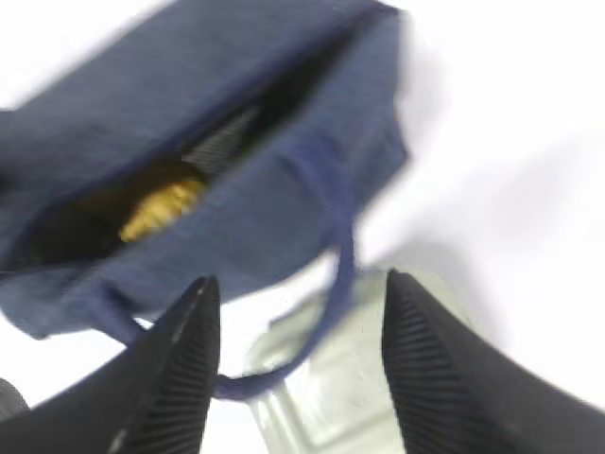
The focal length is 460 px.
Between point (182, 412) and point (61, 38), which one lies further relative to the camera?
point (61, 38)

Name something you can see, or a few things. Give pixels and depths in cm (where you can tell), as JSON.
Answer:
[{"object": "lunch box", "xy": [350, 388], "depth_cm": 28.1}, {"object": "pear", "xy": [163, 209]}]

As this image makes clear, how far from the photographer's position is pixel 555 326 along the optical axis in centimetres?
32.3

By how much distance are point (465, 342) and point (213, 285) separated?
5.8cm

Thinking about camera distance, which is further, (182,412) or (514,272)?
(514,272)

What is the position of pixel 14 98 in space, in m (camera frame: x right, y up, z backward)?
(-0.269, 0.103, -0.433)

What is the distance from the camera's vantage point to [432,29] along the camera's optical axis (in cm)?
38.3

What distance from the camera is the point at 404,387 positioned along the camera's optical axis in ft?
0.336

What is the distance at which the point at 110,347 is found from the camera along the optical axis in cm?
38.0

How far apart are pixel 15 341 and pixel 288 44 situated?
1.203 feet

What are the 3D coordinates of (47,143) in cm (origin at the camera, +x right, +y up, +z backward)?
(-10.7, 2.8, -19.5)

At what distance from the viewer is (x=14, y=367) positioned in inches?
15.39

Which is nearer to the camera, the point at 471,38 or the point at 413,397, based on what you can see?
the point at 413,397

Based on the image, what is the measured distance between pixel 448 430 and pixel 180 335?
0.049 meters

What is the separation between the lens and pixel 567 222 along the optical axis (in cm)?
33.5

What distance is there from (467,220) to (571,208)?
0.072m

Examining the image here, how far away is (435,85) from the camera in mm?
373

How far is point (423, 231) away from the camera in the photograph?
351 mm
